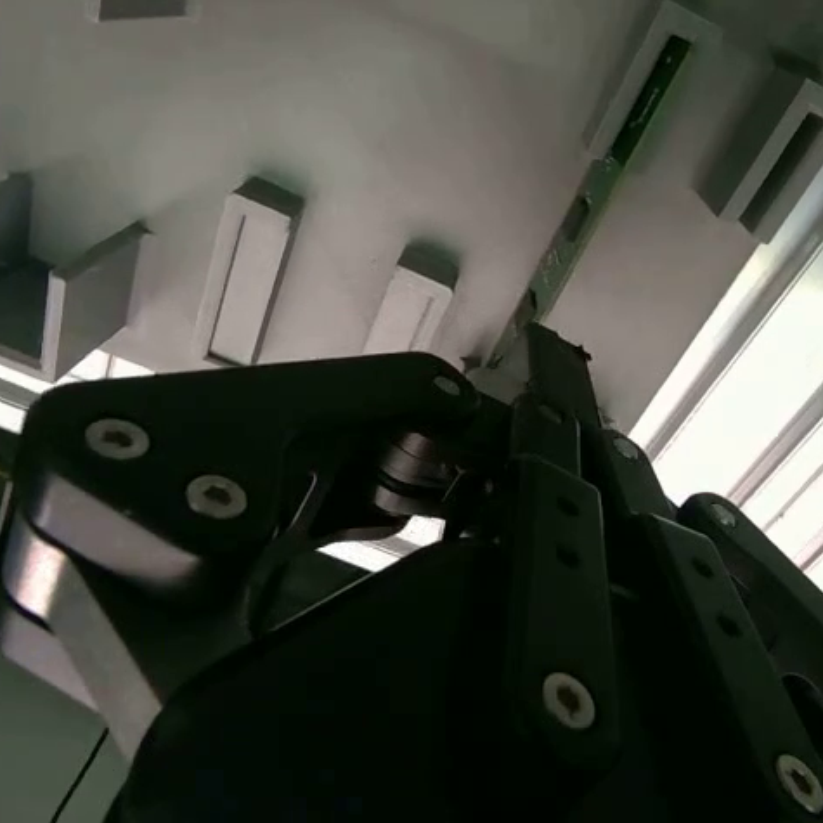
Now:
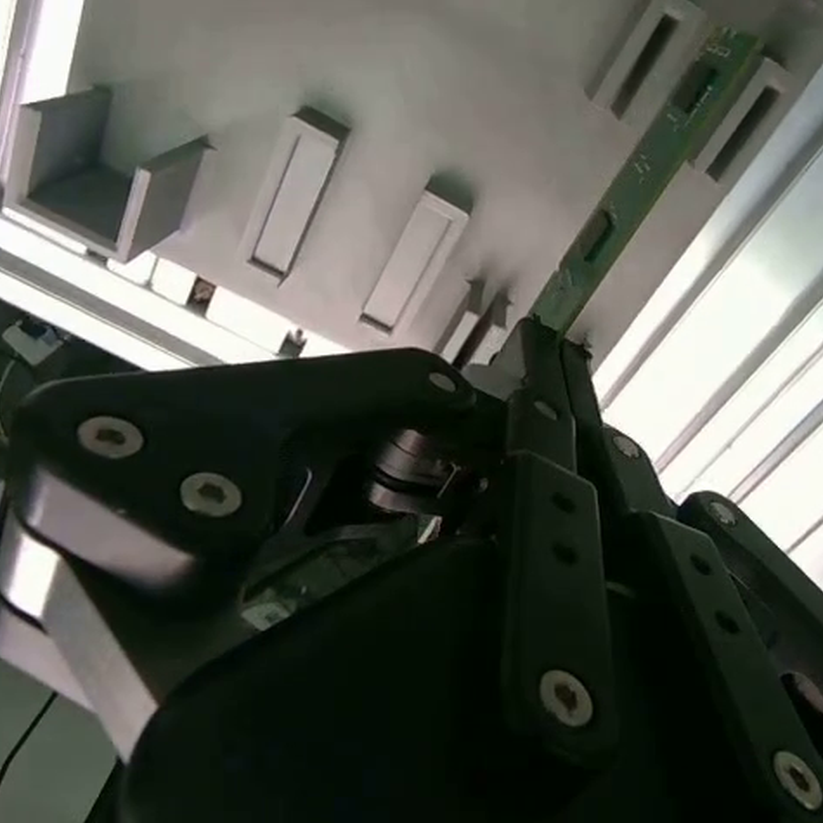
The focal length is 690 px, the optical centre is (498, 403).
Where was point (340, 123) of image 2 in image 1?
[294, 194]
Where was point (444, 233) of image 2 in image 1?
[426, 311]
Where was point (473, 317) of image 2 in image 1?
hidden
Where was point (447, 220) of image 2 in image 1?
[428, 298]
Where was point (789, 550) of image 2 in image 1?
out of view
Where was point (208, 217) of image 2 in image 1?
[156, 309]
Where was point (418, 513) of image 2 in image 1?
moved
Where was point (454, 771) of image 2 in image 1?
on the gripper
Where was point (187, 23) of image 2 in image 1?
[104, 94]
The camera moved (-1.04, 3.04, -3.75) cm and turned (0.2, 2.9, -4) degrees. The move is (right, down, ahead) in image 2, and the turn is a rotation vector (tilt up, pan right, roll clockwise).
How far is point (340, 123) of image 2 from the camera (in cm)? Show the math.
In image 1: (294, 194)
Lens distortion: small
With the camera's turn undone = (294, 194) rotated by (-0.2, -2.9, 4) degrees = (271, 178)
Disparity in x = 271 - 340 = -69 px
Pixels from centre = 271 - 498 = -227 px
Depth = (focal length * move right - pixels from centre * move ahead) / disparity = (690 * (-1.04) - (-227) * (-3.75)) / (-69) = (-717.6 - 851.25) / (-69) = -1568.85 / (-69) = 22.7 cm
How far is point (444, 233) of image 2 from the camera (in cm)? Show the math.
In image 1: (426, 311)
Lens distortion: small
With the camera's turn undone = (426, 311) rotated by (-0.2, -2.9, 4) degrees = (397, 307)
Disparity in y = 307 - 233 = 74 px
Pixels from centre = 307 - 403 = -96 px
Depth = (focal length * move down - pixels from centre * move ahead) / disparity = (690 * 3.04 - (-96) * (-3.75)) / 74 = (2097.6 - 360) / 74 = 1737.6 / 74 = 23.5 cm
